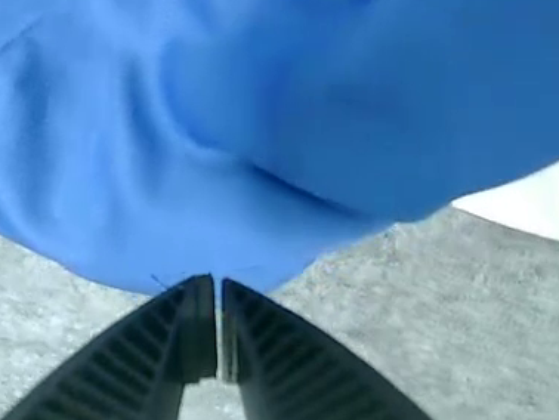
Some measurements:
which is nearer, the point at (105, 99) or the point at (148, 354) The point at (148, 354)
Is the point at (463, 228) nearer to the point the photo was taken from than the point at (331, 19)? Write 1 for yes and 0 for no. 0
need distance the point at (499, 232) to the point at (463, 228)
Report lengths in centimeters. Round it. 1 cm
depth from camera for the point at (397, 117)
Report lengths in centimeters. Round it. 13 cm
